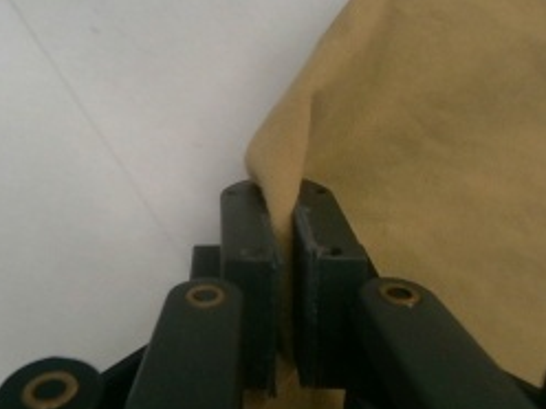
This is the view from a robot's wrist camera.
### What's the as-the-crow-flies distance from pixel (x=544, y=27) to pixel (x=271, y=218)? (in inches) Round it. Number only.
4

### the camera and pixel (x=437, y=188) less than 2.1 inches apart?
No

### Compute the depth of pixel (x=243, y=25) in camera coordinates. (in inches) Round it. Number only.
6

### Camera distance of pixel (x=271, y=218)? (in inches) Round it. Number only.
4

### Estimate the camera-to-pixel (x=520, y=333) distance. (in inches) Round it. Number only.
4

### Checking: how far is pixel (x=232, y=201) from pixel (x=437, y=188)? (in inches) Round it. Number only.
2

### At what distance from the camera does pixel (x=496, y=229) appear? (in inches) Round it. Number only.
4

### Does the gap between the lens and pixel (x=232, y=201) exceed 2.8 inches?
Yes

